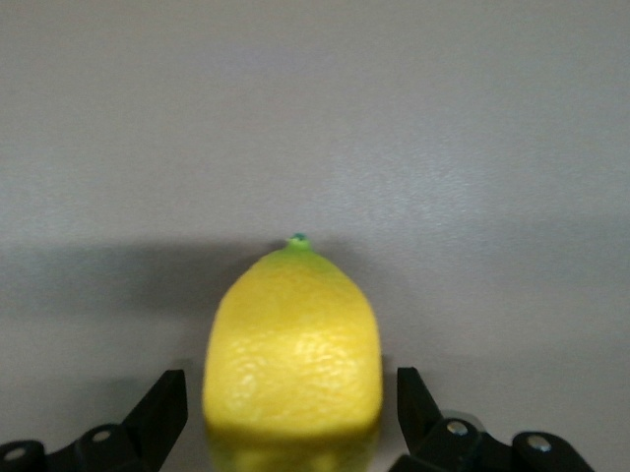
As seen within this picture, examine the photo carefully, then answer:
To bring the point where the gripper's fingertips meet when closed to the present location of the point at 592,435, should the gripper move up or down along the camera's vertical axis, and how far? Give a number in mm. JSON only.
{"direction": "down", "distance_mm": 26}

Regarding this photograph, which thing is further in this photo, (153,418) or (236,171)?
(236,171)

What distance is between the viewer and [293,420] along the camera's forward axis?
0.105 meters

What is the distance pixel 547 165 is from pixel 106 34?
0.193 meters

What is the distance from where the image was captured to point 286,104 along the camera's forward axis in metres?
0.158

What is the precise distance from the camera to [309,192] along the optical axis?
0.522ft

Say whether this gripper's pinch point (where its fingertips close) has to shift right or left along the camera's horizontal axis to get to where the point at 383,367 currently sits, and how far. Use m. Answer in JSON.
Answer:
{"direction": "right", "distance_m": 0.039}

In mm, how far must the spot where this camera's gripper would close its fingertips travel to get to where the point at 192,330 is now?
47

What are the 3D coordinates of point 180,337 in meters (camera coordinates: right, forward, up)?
(-0.057, 0.158, -0.042)

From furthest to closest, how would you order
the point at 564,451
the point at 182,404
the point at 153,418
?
the point at 182,404, the point at 153,418, the point at 564,451

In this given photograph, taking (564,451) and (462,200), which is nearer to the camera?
(564,451)

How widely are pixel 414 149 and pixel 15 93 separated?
6.56 inches

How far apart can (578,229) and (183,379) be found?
17.5 cm

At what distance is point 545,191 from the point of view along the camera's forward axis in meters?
0.162

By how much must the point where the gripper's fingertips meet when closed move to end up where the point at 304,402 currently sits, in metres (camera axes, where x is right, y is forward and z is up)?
(0.007, -0.059, 0.014)

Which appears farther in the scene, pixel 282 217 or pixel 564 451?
pixel 282 217

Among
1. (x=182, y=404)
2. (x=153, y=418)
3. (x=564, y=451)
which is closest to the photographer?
(x=564, y=451)

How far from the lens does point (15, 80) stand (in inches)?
6.11

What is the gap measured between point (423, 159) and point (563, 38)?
0.263 ft

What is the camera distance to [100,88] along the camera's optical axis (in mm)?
156

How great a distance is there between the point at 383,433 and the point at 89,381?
0.410 feet

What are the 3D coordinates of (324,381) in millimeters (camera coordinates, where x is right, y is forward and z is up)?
(2, 106, -40)

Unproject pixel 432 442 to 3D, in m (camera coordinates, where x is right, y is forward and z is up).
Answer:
(0.030, 0.100, -0.054)

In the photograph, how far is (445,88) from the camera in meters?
0.160

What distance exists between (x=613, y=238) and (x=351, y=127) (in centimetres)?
12.3

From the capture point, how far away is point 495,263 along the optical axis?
16.1 centimetres

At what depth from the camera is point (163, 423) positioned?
128 mm
